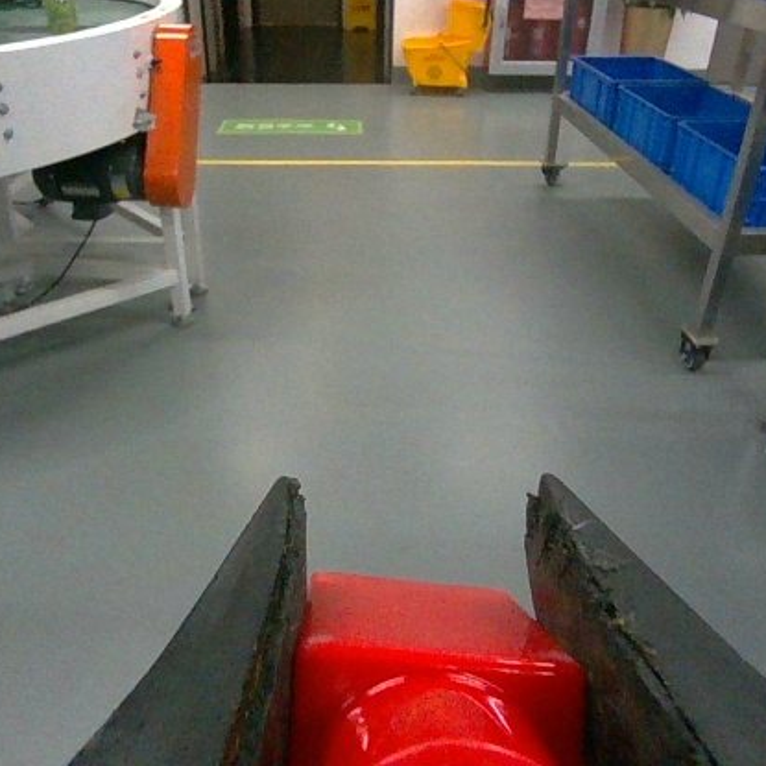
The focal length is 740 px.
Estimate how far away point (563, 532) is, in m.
0.087
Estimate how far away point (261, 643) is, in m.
0.068
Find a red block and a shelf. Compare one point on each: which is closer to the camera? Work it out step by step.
Red block: at (436, 683), depth: about 7.4 cm
Shelf: at (754, 154), depth: about 168.0 cm
Depths: 7.4 < 168.0
Closer to the camera: red block
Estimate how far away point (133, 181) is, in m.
1.803
